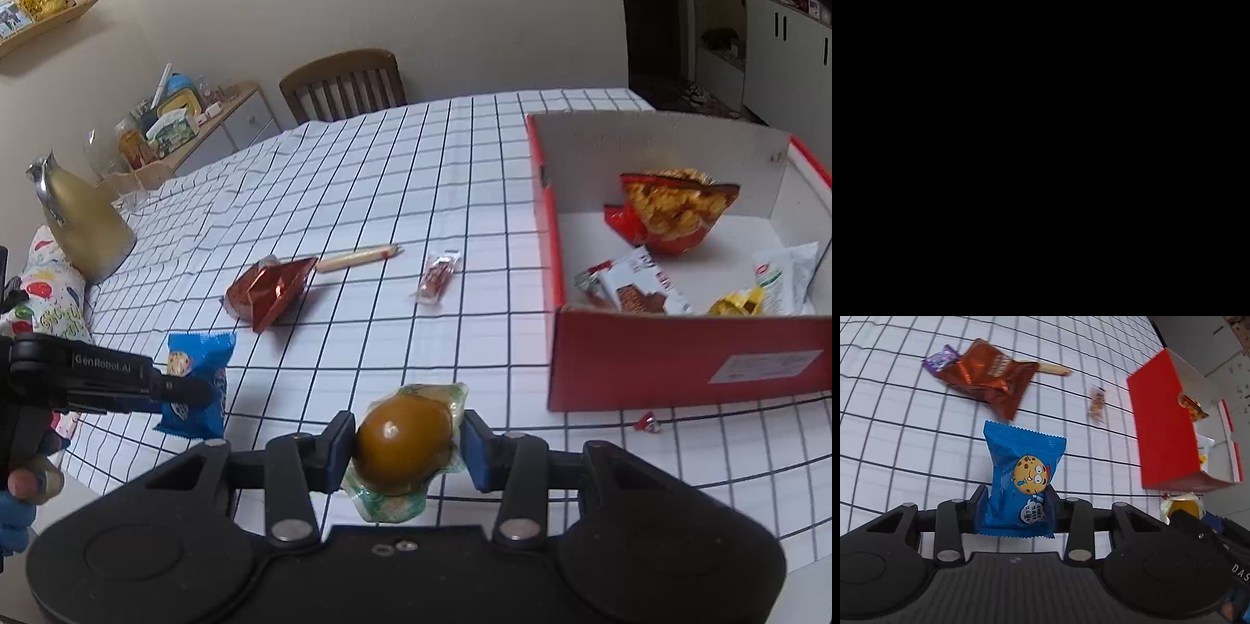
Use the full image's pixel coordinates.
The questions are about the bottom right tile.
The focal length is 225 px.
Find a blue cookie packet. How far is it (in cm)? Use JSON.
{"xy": [1023, 476], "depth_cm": 13.6}
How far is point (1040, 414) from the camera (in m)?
0.27
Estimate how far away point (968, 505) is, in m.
0.11
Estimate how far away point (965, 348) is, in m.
0.27
